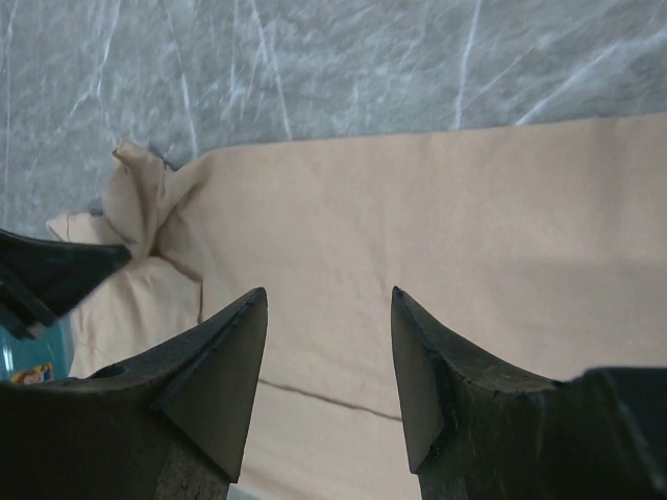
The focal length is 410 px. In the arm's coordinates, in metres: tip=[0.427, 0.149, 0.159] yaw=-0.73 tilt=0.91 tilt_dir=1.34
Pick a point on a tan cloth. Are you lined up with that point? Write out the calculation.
Tan cloth: at (524, 233)
Spot straight below the gripper: (450, 256)
Offset right in the picture ≈ 0.044 m
Offset up in the picture ≈ 0.017 m
Picture right, in the arm's axes = (cos(yaw), sin(yaw)) = (cos(-0.73), sin(-0.73)) = (0.745, -0.667)
Picture up, in the arm's axes = (-sin(yaw), cos(yaw)) = (0.667, 0.745)
Move = offset right · picture right + offset up · picture up = 0.044 · (0.745, -0.667) + 0.017 · (0.667, 0.745) = (0.044, -0.017) m
Target = tip + move = (0.427, 0.149) + (0.044, -0.017) = (0.471, 0.132) m
Length of the move = √(0.044² + (-0.017)²) = 0.047 m
Lined up (within 0.02 m)? 0.047 ≥ 0.02, so no
